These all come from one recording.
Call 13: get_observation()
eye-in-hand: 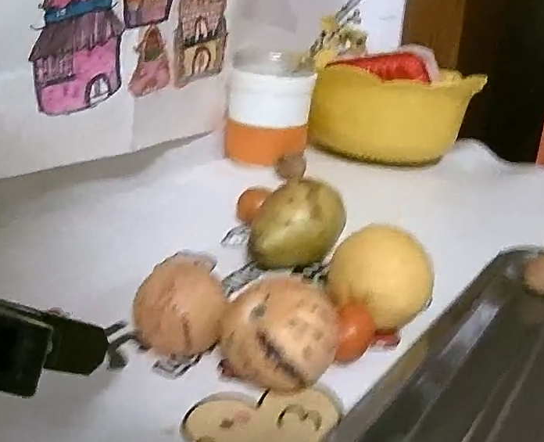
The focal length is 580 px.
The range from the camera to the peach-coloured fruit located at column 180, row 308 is 0.26 m.
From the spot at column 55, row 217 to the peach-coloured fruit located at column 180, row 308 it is 0.20 m.
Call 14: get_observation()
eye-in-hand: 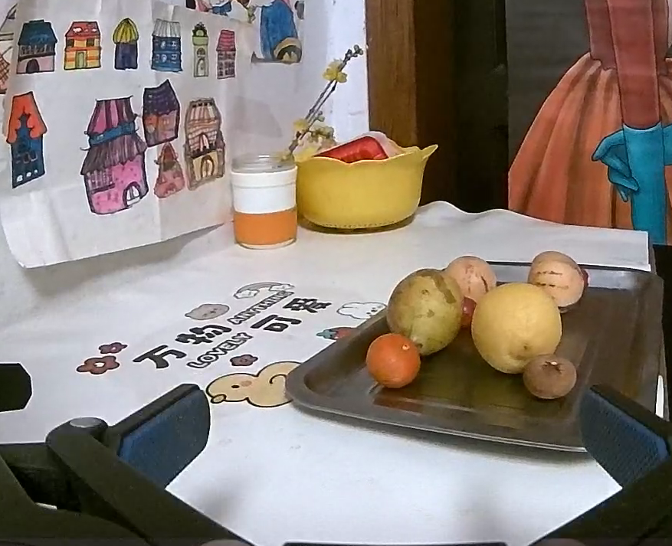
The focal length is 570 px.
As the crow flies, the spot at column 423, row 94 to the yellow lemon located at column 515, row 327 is 0.77 m.
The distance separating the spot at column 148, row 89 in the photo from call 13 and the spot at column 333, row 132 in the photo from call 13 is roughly 0.21 m.
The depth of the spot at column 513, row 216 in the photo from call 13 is 0.51 m.
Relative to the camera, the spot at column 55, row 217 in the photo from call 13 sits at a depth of 0.41 m.
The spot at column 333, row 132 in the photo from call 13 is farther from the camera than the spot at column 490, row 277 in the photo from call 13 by 0.24 m.
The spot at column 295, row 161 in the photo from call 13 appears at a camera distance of 0.53 m.
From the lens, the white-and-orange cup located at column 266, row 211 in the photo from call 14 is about 0.69 m away.
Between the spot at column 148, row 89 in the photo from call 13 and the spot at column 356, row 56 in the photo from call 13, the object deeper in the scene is the spot at column 356, row 56 in the photo from call 13.
